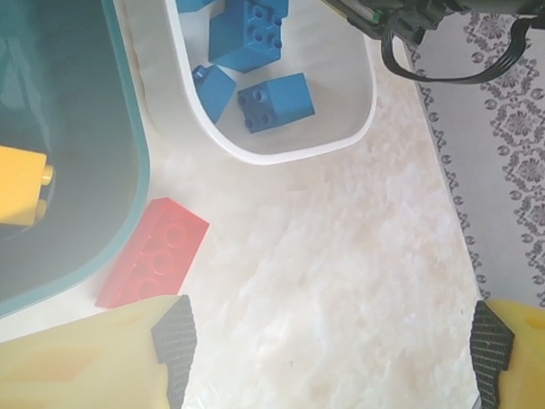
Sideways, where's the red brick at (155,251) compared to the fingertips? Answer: left by 9.6 cm
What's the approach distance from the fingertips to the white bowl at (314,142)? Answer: 21.0 cm
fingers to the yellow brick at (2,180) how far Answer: 16.8 cm
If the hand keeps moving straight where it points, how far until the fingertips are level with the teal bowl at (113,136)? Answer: 12.9 cm
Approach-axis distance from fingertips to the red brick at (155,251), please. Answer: 13.0 cm
